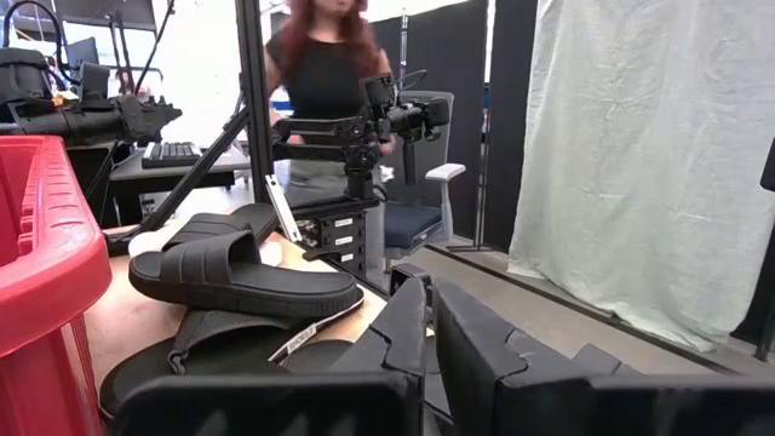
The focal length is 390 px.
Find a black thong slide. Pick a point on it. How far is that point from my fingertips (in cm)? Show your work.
Where the fingertips would meet: at (426, 290), depth ≈ 11.0 cm
Black thong slide: at (208, 274), depth ≈ 37.3 cm
Ahead = object depth - fingertip depth = 37.3 - 11.0 = 26.3 cm
Right of the fingertips ≈ -18.3 cm
Down from the fingertips ≈ 3.1 cm
Total distance = √(ahead² + right² + down²) = √(26.3² + (-18.3)² + 3.1²) = 32.2 cm
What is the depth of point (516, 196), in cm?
261.8
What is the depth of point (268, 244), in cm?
63.7
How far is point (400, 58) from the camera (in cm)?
326.3
